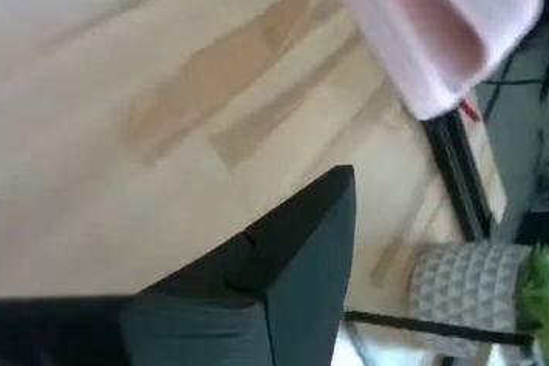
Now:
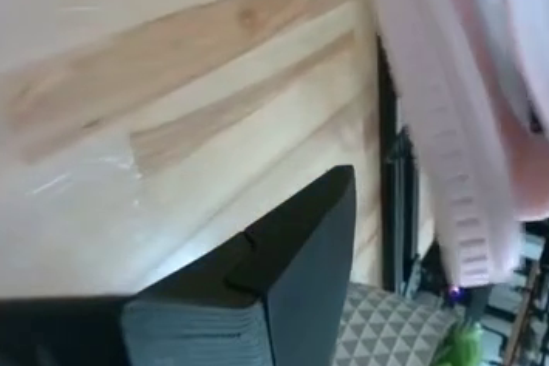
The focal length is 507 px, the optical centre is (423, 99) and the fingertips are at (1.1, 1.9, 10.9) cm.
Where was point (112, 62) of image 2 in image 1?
[182, 85]
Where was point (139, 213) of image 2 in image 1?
[234, 193]
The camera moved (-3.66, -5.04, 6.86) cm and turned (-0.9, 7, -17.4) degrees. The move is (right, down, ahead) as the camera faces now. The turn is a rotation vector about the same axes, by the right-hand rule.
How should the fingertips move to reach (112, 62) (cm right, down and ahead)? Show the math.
In image 1: (182, 85)
Lens distortion: small
With the camera's turn undone = (182, 85) rotated by (0.9, -7, 17.4) degrees = (119, -10)
Shift in y = -10 - 62 = -72 px
Pixels from centre = -10 - 99 = -109 px
Depth = (focal length · move down - pixels from centre · move ahead) / shift = (507 · (-5.04) - (-109) · 6.86) / (-72) = (-2555.28 - (-747.74)) / (-72) = -1807.54 / (-72) = 25.1 cm
Right of the camera ≈ -15.6 cm
Down from the camera ≈ -1.9 cm
From the fingertips = (right, down, depth) - fingertips = (-15.6, -1.9, 25.1) - (1.1, 1.9, 10.9) = (-16.7, -3.8, 14.2) cm
Between the fingers? no
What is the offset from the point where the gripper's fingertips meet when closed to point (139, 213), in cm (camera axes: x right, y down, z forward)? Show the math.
In image 1: (234, 193)
Lens distortion: small
With the camera's turn undone = (234, 193) rotated by (0.9, -7, 17.4) degrees = (141, 116)
Shift in y = 116 - 213 = -97 px
Pixels from centre = 116 - 99 = 17 px
Depth = (focal length · move down - pixels from centre · move ahead) / shift = (507 · (-5.04) - 17 · 6.86) / (-97) = (-2555.28 - 116.62) / (-97) = -2671.9 / (-97) = 27.5 cm
Right of the camera ≈ -15.5 cm
Down from the camera ≈ 6.3 cm
From the fingertips = (right, down, depth) - fingertips = (-15.5, 6.3, 27.5) - (1.1, 1.9, 10.9) = (-16.6, 4.4, 16.6) cm
Between the fingers? no
